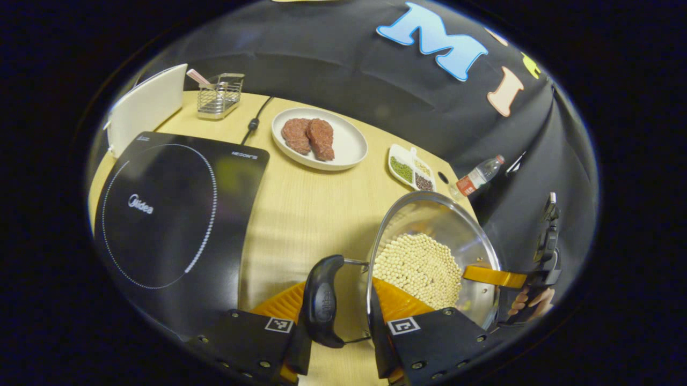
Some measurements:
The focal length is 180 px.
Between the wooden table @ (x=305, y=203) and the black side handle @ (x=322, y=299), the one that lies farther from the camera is the wooden table.
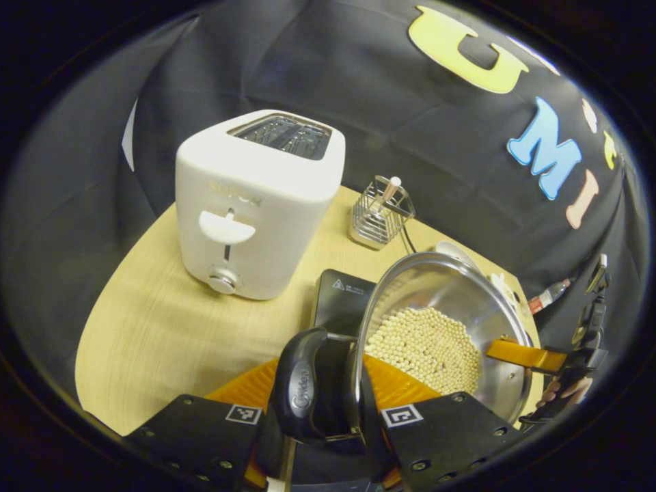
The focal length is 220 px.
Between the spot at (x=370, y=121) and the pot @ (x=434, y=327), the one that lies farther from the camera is the spot at (x=370, y=121).
